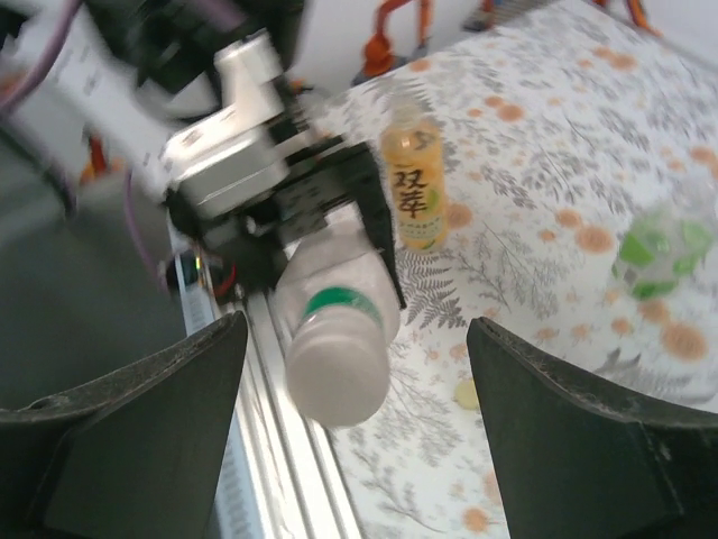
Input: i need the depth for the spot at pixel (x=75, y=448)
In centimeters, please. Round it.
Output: About 6 centimeters.
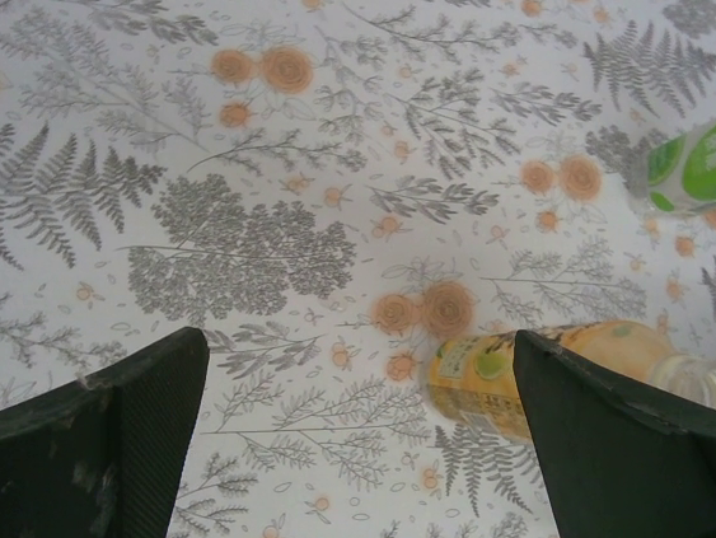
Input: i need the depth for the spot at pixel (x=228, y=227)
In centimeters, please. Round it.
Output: About 35 centimeters.
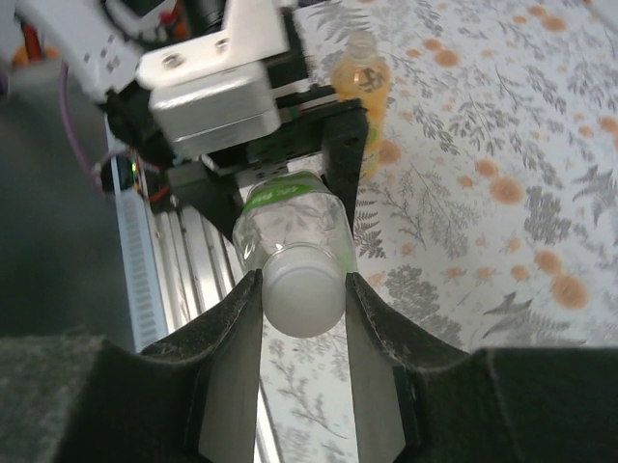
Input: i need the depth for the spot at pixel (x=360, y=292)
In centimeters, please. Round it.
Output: About 12 centimeters.
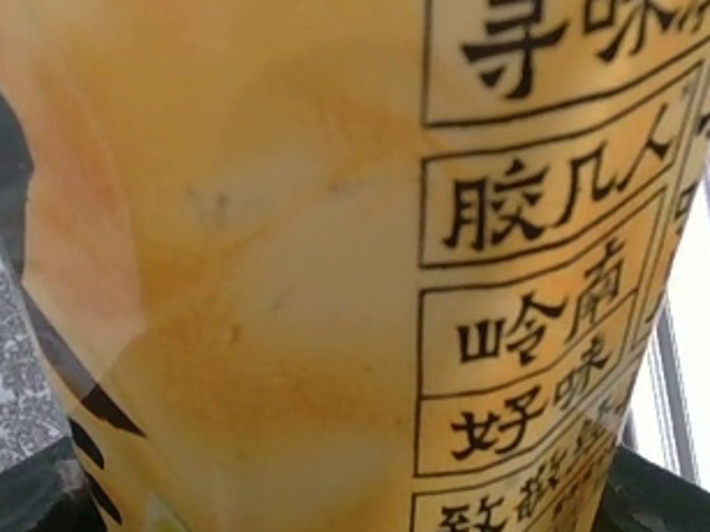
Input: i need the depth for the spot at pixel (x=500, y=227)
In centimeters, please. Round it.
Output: About 5 centimeters.
